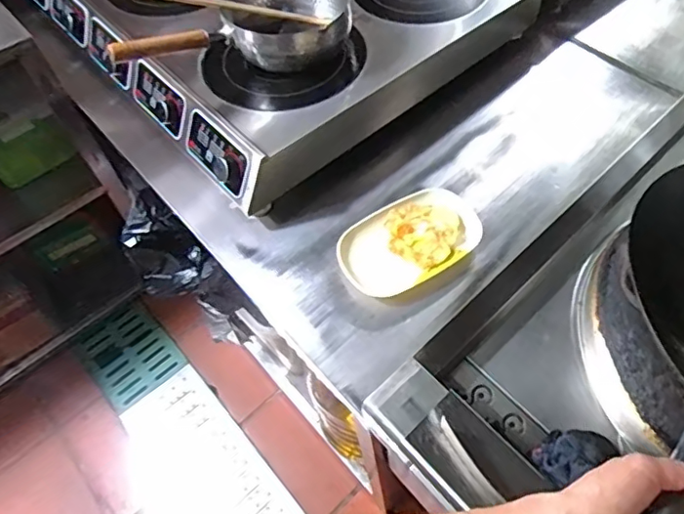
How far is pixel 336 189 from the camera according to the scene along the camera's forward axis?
3.276 ft

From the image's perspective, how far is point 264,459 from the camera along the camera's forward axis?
4.698 ft

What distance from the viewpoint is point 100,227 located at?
172.7 cm

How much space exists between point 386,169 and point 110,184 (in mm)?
716

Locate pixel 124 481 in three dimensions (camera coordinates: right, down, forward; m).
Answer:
(-0.514, 0.533, 1.496)

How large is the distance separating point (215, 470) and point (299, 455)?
210mm

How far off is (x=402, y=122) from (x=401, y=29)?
18.6 centimetres

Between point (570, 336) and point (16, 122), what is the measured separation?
1219 millimetres

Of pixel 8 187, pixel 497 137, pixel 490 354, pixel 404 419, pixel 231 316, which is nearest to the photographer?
pixel 404 419

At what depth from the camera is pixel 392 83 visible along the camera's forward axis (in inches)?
36.16

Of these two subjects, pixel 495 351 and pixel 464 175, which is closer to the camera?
pixel 495 351

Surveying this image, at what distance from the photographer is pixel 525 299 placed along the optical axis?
2.369 feet

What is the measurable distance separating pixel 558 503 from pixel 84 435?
1.453 meters

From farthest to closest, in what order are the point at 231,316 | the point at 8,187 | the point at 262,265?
the point at 8,187
the point at 231,316
the point at 262,265

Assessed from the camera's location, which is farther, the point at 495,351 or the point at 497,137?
the point at 497,137

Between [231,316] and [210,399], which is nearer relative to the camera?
[231,316]

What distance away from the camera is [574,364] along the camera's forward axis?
681 millimetres

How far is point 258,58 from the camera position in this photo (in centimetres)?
96.2

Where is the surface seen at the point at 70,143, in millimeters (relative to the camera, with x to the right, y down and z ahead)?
(-618, -270, 1354)

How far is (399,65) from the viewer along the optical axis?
941 millimetres

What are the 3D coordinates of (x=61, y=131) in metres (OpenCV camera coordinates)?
(-0.623, -0.290, 1.322)

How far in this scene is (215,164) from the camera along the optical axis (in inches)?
36.16

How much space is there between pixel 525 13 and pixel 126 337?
1.336 meters
